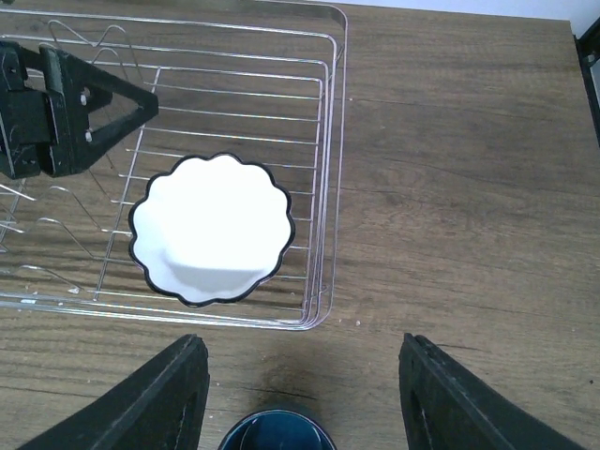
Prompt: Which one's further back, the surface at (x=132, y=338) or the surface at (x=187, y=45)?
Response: I think the surface at (x=187, y=45).

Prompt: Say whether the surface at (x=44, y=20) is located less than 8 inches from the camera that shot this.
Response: No

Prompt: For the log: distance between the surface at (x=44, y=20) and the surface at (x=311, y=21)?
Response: Approximately 14.1 inches.

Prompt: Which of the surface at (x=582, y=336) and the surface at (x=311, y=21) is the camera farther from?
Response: The surface at (x=311, y=21).

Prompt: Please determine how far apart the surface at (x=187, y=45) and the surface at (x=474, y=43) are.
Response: The distance is about 15.2 inches.

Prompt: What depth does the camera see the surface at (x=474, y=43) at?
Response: The depth is 19.3 inches.

